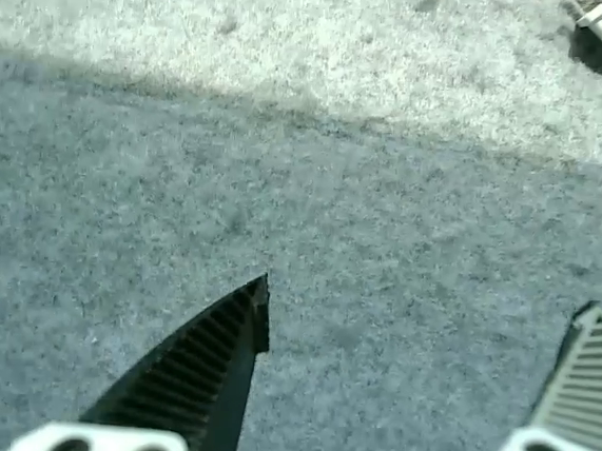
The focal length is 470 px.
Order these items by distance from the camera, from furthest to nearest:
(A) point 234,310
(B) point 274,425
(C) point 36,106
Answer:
(C) point 36,106 > (B) point 274,425 > (A) point 234,310

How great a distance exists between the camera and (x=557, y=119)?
19.8 centimetres

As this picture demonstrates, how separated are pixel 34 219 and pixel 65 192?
0.67 inches

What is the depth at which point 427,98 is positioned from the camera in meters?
0.201

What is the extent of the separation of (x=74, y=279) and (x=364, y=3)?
0.170m

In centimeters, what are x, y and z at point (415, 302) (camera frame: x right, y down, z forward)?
(4.5, 3.1, 18.9)

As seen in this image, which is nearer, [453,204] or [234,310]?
[234,310]

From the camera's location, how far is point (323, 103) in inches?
7.97

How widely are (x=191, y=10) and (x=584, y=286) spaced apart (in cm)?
20.1

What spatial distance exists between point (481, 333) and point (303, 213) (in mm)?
84

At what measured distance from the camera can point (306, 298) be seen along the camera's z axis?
7.47 inches

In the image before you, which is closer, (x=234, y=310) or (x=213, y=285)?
(x=234, y=310)

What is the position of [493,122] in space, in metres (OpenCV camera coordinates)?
(0.080, -0.043, 0.199)

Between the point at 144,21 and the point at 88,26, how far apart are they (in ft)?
0.084

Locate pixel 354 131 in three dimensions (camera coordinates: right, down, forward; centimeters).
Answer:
(2.3, -4.0, 20.0)

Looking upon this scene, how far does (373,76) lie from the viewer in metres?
0.203

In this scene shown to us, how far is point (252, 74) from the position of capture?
0.205m

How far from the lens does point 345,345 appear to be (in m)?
0.187

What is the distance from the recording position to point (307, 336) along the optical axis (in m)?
0.188

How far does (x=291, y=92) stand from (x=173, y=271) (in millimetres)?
90

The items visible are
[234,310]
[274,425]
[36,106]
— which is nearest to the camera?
[234,310]

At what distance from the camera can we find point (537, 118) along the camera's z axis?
198mm
